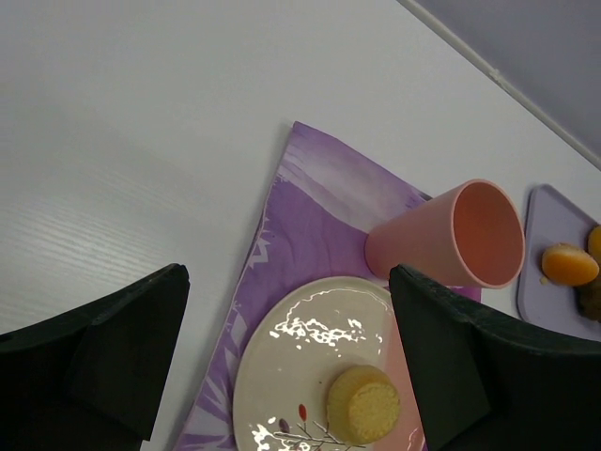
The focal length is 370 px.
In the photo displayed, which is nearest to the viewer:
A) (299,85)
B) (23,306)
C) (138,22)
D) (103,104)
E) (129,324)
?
(129,324)

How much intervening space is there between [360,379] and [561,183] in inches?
19.71

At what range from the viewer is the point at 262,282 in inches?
12.56

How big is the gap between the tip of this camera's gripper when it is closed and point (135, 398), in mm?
70

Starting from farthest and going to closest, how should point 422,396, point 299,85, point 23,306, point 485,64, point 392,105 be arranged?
point 485,64 > point 392,105 > point 299,85 > point 23,306 > point 422,396

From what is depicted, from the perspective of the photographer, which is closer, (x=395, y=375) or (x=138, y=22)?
(x=138, y=22)

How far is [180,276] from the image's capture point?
0.456 feet

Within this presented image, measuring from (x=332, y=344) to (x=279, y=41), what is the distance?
313mm

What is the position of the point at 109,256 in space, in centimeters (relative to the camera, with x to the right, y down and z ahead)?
(-14.7, 1.9, 27.6)

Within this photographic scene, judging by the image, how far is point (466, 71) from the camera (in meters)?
0.526

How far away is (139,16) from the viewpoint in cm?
32.3

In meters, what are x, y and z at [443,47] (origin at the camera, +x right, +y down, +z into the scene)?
(0.199, -0.259, 0.514)

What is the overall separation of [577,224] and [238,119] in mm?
562

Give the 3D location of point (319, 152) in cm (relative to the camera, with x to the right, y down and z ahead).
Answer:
(1.7, -7.8, 36.9)

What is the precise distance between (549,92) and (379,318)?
1.658 ft

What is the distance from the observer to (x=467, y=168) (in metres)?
0.485

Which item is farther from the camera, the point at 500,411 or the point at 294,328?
the point at 294,328

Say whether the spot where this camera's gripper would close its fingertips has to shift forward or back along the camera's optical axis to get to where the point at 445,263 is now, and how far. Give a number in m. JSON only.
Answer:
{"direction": "forward", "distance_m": 0.133}

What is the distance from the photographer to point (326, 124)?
393 mm

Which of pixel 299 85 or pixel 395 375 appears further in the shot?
pixel 299 85

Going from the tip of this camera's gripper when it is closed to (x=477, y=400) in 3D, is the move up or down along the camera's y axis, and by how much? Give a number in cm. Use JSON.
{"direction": "down", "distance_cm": 2.2}

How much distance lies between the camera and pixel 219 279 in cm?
31.0

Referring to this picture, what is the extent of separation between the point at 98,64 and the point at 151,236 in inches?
5.89

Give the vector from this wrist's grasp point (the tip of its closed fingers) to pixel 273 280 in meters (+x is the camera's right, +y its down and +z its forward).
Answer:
(-0.020, 0.028, 0.175)

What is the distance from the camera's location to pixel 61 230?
0.265 m

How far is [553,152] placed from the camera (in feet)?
1.948

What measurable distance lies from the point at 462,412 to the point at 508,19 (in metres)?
0.594
